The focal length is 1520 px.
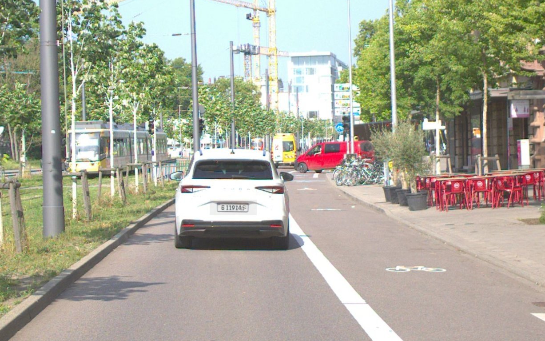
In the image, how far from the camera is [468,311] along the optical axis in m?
15.0

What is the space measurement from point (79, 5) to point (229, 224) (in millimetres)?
9708

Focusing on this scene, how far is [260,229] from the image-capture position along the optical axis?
23016 mm

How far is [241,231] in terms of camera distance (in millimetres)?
23127

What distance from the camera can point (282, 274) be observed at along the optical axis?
63.2 ft

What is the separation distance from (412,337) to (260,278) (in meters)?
5.61

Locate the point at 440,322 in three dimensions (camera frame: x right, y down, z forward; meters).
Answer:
(1.55, 1.39, 14.10)

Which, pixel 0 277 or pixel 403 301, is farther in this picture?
pixel 0 277

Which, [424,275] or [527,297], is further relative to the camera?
[424,275]

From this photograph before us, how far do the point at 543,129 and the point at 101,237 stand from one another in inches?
1413

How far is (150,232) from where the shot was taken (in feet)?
91.1

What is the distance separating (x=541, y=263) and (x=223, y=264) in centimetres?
424

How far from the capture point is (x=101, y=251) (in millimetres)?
21171

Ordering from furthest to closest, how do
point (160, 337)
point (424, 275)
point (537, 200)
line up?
point (537, 200) → point (424, 275) → point (160, 337)

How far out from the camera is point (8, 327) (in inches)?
477

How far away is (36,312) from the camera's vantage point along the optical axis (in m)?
13.6

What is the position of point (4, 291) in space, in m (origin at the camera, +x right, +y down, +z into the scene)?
(-2.74, 1.23, 15.51)

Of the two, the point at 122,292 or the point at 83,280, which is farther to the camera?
the point at 83,280

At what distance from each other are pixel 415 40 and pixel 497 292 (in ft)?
110

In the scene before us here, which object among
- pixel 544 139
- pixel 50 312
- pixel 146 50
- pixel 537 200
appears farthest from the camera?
pixel 544 139

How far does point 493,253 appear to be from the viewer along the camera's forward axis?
74.5 feet

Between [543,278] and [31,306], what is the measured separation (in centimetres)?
754

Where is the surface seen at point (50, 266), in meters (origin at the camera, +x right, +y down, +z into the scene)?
(-2.77, 1.20, 18.94)
